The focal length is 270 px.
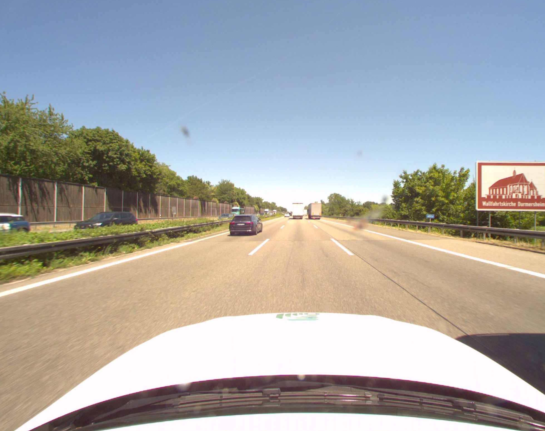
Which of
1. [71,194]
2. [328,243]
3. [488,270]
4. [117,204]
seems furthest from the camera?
[117,204]

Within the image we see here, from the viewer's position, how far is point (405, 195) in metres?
34.7

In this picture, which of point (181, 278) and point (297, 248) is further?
point (297, 248)

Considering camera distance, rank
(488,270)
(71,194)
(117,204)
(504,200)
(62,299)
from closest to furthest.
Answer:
(62,299), (488,270), (504,200), (71,194), (117,204)

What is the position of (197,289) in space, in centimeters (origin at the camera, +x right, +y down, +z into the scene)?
(-151, 150, 575)

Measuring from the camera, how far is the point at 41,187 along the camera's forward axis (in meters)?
32.1

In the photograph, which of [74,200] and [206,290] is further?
[74,200]

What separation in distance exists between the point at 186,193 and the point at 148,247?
6142 cm

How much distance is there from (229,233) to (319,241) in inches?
223

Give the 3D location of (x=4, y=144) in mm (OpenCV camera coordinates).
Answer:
(-25382, -6670, 27787)

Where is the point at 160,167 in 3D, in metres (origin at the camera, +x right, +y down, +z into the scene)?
(-24.12, -10.38, 61.16)

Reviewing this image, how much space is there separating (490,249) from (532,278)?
5.22 metres

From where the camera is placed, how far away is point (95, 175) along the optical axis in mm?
41470

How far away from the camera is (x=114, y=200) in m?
44.0

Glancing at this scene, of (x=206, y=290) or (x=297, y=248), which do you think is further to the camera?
(x=297, y=248)

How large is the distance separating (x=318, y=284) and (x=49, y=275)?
6.86 metres

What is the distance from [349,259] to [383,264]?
112 cm

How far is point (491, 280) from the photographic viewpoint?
557 centimetres

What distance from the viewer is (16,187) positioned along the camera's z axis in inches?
1156

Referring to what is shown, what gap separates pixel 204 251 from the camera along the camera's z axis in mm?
11230

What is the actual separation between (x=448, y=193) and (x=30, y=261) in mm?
28327

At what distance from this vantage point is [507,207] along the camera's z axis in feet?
46.6

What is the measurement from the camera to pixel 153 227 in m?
15.1
